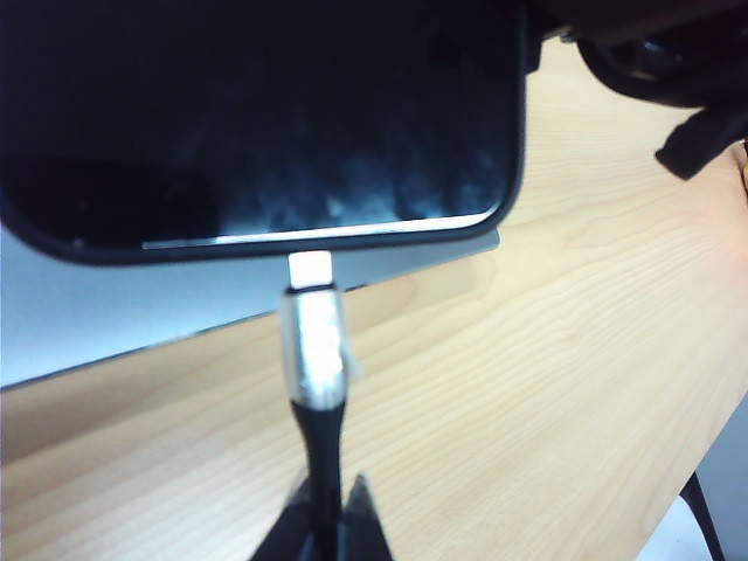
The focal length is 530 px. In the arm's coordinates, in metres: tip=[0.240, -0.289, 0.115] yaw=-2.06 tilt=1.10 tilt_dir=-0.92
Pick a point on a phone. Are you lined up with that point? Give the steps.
Phone: pixel (172, 129)
Where the gripper would land, going straight down: (165, 505)
Gap right in the image: about -0.046 m
Gap up in the image: about 0.039 m
Image right, in the arm's axes = (cos(yaw), sin(yaw)) = (cos(-2.06), sin(-2.06)) = (-0.470, -0.883)
Image up, in the arm's axes = (-sin(yaw), cos(yaw)) = (0.883, -0.470)
Move = gap right * image right + gap up * image up = -0.046 * (-0.470, -0.883) + 0.039 * (0.883, -0.470) = (0.056, 0.022) m
Target = tip + move = (0.240, -0.289) + (0.056, 0.022) = (0.296, -0.267) m
Length of the move = sqrt(0.056^2 + 0.022^2) = 0.060 m
Lined up (within 0.02 m)? 0.060 >= 0.02, so no
